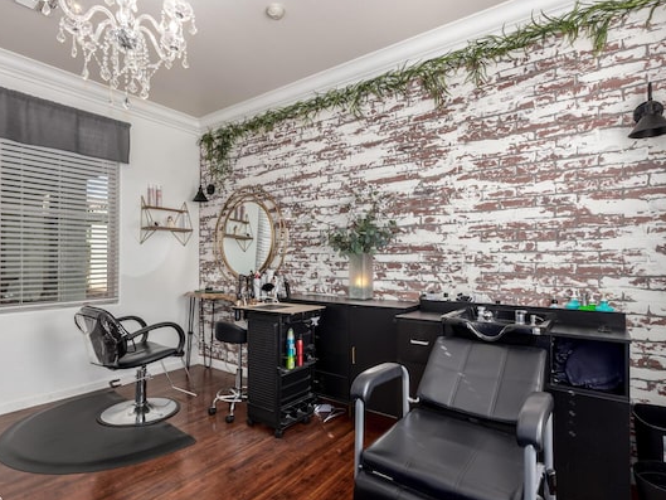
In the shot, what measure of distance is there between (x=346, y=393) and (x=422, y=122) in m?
2.37

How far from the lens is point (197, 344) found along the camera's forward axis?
15.4ft

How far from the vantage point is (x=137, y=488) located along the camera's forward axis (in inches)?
82.3

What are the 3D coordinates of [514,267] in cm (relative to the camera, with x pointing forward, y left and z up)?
(270, -130, -13)

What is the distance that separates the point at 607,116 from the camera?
95.6 inches

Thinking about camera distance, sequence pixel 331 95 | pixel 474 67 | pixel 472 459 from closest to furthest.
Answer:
pixel 472 459
pixel 474 67
pixel 331 95

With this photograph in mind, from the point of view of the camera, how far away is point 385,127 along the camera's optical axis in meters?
3.33

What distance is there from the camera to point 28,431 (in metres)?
2.75

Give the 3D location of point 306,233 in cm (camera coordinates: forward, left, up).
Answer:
(382, 28, 17)

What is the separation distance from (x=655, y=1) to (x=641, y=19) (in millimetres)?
96

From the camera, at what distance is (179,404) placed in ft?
10.8

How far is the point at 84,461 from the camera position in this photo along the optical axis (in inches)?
91.7

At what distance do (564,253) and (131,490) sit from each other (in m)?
3.09

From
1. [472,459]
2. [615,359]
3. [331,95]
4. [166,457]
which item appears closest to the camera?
[472,459]

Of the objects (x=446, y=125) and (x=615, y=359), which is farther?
(x=446, y=125)

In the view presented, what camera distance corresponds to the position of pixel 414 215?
316cm

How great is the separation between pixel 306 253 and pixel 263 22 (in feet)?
6.76

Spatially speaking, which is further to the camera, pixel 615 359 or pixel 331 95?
pixel 331 95

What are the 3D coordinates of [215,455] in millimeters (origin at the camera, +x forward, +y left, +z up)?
(2457, 807, -1409)

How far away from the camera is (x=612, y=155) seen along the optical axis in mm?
2408

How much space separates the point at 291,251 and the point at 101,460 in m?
2.38

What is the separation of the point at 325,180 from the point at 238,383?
2.12 metres

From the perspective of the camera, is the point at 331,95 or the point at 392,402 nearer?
the point at 392,402
